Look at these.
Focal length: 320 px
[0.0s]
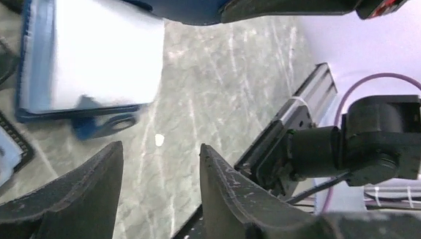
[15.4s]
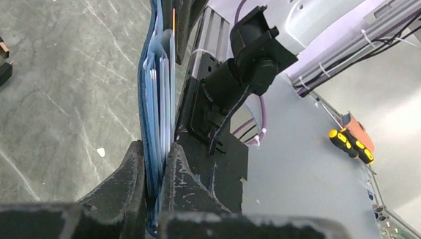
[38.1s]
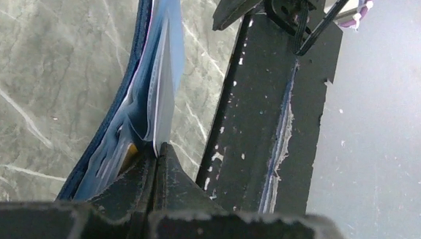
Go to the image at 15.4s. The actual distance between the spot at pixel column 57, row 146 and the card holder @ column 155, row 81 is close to 19 cm.
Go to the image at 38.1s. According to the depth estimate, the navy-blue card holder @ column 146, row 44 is 12 cm from the camera.
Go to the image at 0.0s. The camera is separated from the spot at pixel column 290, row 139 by 42 cm.
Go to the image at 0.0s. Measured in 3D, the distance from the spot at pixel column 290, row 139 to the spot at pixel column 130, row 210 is 25 cm.
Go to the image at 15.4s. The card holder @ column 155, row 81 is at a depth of 14 cm.
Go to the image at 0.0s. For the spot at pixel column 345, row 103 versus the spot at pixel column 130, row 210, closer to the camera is the spot at pixel column 130, row 210.
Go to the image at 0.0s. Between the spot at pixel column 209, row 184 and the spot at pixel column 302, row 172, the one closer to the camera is the spot at pixel column 209, row 184.
